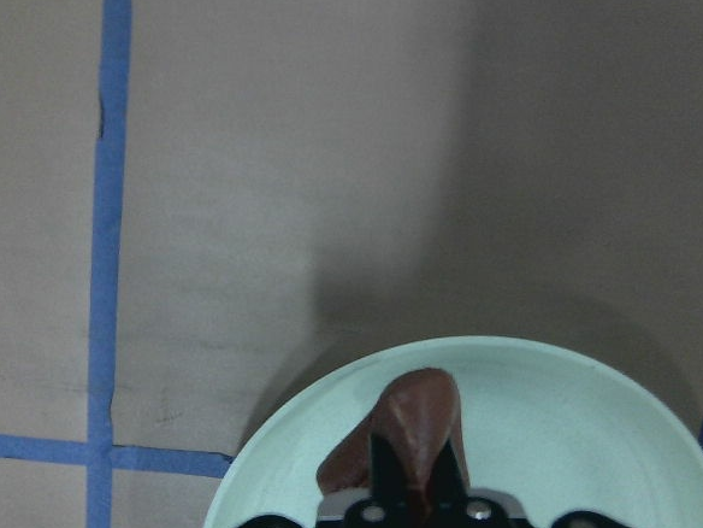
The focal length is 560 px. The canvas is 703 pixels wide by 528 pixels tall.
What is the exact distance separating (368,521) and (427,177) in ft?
0.410

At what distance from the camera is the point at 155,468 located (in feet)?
0.735

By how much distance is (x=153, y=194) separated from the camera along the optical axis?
0.204 metres

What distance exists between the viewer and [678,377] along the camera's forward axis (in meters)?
0.214

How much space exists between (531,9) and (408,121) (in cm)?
5.6

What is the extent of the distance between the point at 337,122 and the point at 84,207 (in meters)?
0.097

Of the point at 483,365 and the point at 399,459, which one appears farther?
the point at 483,365

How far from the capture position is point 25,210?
0.206m

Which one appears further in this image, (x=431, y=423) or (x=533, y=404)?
(x=533, y=404)

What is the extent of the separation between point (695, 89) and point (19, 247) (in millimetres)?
251

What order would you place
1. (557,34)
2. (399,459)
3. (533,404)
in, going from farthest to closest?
(533,404), (557,34), (399,459)

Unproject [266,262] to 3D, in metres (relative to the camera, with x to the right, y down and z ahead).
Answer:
(-0.031, -0.001, 0.208)

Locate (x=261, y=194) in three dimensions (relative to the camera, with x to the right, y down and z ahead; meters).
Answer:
(-0.033, -0.025, 0.203)

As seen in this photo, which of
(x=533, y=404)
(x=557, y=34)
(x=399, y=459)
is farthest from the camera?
(x=533, y=404)

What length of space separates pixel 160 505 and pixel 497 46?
0.716 ft

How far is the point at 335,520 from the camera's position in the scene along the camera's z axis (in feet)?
0.382

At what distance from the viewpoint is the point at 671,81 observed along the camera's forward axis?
0.193m

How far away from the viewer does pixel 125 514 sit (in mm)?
228

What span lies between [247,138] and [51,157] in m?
0.071

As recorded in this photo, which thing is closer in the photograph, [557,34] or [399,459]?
[399,459]

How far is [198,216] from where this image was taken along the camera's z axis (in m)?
0.205

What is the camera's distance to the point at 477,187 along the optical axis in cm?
20.2

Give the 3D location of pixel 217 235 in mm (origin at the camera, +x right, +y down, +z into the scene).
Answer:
(-49, -10, 206)
